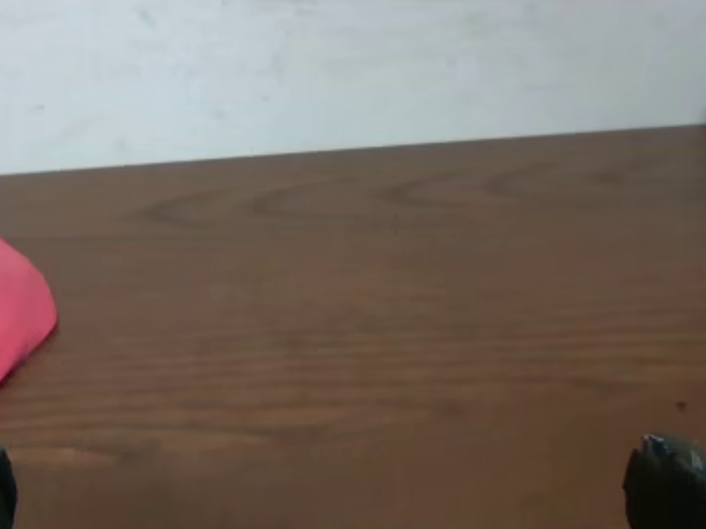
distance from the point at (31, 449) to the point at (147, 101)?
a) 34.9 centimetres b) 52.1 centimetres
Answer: a
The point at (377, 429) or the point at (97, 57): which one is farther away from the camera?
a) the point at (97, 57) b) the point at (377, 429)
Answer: a
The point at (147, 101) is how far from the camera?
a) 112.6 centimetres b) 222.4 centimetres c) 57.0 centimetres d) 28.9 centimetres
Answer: c
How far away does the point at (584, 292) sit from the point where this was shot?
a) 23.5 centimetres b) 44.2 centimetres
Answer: b
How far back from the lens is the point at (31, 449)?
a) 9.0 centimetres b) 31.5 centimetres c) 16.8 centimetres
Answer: b
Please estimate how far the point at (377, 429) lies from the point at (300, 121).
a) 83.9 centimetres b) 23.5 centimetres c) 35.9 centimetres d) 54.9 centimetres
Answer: c
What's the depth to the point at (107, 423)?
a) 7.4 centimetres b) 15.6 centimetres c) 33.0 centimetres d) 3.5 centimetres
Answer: c
